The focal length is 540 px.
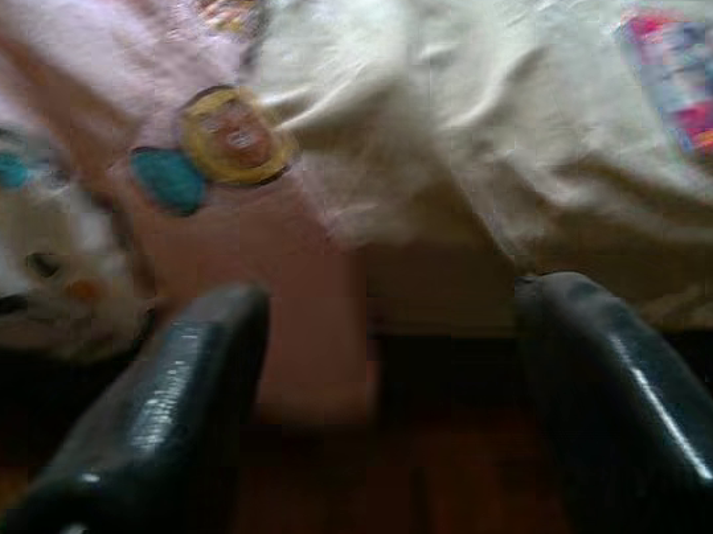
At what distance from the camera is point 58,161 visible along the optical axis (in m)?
0.349

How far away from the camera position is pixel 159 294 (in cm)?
41.2

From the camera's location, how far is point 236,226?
0.384 metres

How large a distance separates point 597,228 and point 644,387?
45.0 centimetres

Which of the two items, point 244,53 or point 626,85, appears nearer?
point 244,53

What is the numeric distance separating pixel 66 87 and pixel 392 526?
30.64 inches

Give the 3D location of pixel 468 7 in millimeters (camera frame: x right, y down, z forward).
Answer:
(109, -254, 511)

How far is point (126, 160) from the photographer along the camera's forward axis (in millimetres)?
360

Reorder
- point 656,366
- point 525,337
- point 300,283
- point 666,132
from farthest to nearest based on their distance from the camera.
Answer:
point 666,132
point 300,283
point 525,337
point 656,366

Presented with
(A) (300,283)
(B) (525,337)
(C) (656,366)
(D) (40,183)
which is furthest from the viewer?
(A) (300,283)

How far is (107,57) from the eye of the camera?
15.17 inches

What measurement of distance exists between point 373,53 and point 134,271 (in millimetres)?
255

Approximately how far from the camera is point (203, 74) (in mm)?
397

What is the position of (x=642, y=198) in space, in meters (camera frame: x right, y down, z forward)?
(0.258, -0.062, 0.469)

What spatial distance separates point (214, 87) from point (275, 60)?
58 millimetres

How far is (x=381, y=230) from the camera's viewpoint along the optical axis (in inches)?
16.47

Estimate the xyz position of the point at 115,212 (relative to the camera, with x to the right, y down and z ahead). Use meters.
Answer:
(-0.165, -0.038, 0.362)

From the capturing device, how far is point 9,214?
1.131 ft

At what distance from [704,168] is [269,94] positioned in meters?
0.398

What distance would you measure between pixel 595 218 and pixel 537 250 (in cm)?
5.9

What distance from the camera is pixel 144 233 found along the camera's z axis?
0.371 meters

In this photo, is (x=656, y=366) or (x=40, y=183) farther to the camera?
(x=40, y=183)

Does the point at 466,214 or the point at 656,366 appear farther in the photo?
the point at 466,214
